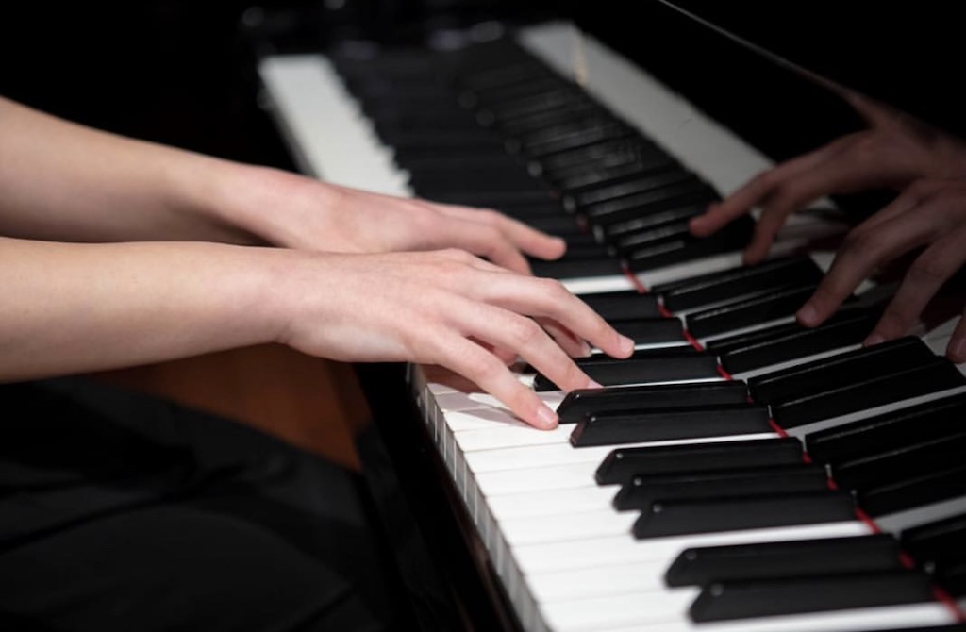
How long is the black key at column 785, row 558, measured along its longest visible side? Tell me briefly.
Judging from the image, the black key at column 785, row 558 is about 91 mm long.
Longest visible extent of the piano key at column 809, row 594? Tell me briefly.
The maximum extent of the piano key at column 809, row 594 is roughly 91 mm.
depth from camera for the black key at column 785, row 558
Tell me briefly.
The distance between the lens and the black key at column 785, row 558 is 710 mm.
